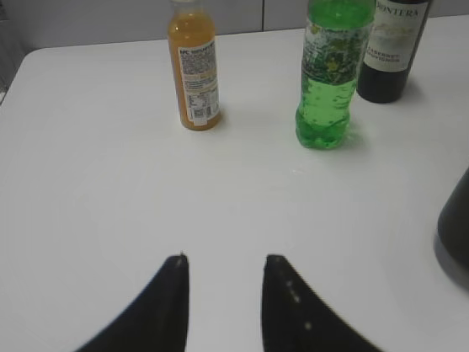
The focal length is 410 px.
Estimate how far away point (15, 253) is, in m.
0.407
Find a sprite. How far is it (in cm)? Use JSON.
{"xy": [330, 71], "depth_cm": 40.9}
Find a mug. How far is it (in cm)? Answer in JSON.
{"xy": [463, 226], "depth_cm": 33.1}
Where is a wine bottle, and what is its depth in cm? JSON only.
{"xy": [396, 41], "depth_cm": 48.1}
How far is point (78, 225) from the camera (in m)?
0.428
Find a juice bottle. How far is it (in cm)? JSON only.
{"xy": [195, 62], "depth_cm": 44.6}
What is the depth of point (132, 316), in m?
0.084
